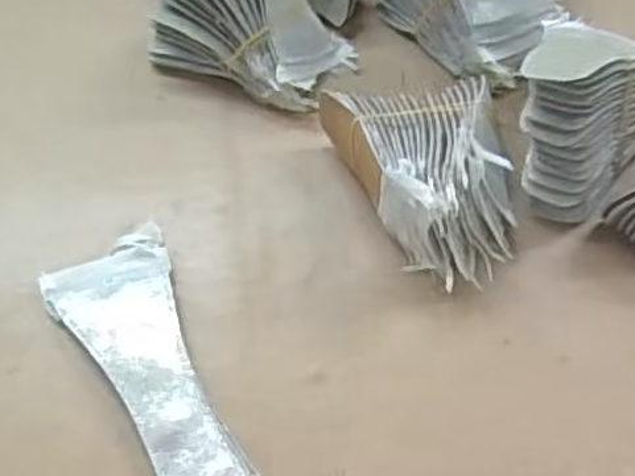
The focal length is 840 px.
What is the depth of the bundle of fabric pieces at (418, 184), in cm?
45.0
